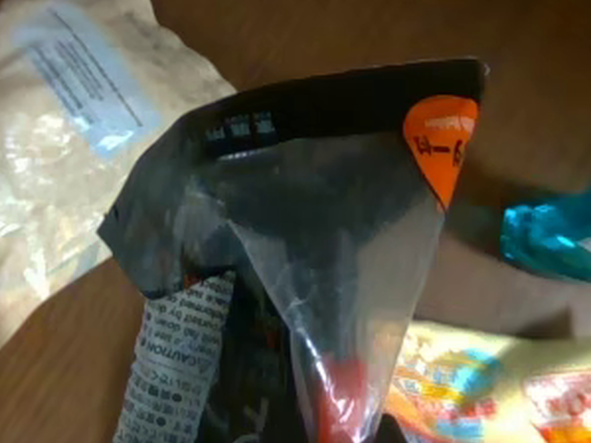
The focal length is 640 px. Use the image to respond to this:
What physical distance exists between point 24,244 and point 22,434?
0.09 meters

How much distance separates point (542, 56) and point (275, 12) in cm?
14.2

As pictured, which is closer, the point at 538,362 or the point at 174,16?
the point at 538,362

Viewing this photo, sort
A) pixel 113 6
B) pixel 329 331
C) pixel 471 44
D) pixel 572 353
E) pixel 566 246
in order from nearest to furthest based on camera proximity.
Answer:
1. pixel 329 331
2. pixel 566 246
3. pixel 572 353
4. pixel 113 6
5. pixel 471 44

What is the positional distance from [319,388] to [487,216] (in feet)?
0.84

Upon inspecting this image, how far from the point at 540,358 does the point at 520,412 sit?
0.03 meters

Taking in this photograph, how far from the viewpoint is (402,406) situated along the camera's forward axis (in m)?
0.28

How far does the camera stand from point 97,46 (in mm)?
292

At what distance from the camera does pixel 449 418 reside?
278 mm

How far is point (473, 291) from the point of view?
315 millimetres

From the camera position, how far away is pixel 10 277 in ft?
0.99

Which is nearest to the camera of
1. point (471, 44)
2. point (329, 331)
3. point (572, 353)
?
point (329, 331)

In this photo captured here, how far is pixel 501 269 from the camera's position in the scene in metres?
0.32

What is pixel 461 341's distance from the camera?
302mm

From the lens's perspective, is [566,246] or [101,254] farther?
[101,254]

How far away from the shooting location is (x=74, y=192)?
0.31 m

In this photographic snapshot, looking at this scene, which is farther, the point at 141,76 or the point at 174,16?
the point at 174,16

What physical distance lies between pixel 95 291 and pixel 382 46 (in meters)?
0.19

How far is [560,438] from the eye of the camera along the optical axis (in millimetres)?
263

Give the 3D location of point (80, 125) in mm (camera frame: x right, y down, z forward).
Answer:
(-96, -43, 294)

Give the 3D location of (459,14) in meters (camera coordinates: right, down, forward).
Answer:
(0.087, -0.109, 0.332)

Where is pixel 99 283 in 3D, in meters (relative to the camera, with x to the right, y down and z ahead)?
(-0.094, 0.030, 0.318)

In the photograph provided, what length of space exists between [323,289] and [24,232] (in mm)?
249
